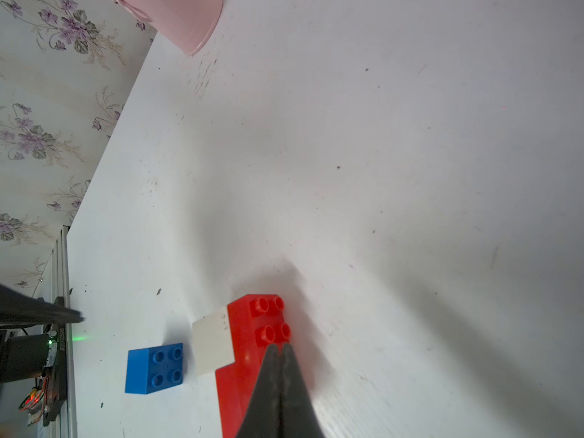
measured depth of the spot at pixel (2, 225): 0.508 meters
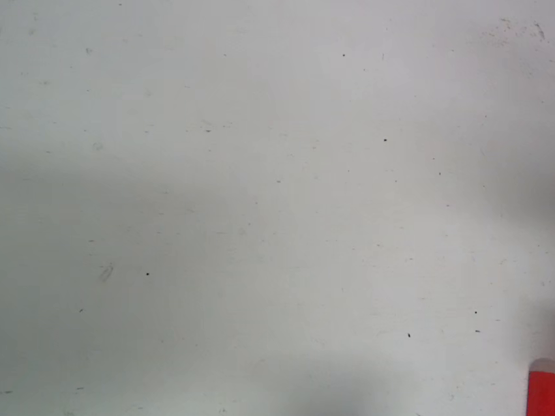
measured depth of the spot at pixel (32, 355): 0.192 meters
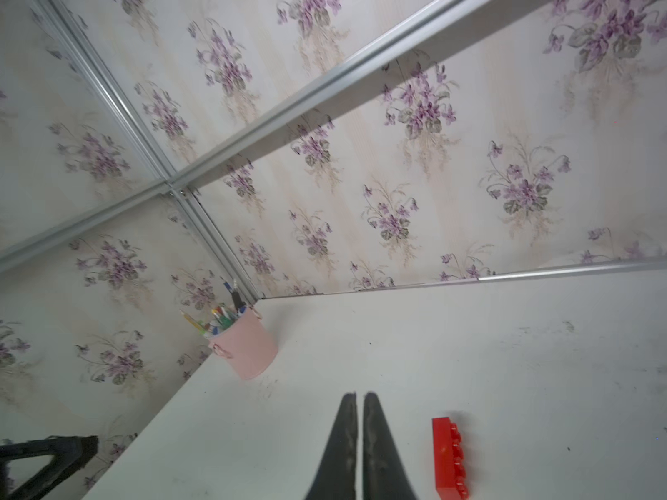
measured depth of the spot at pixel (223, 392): 0.589 meters
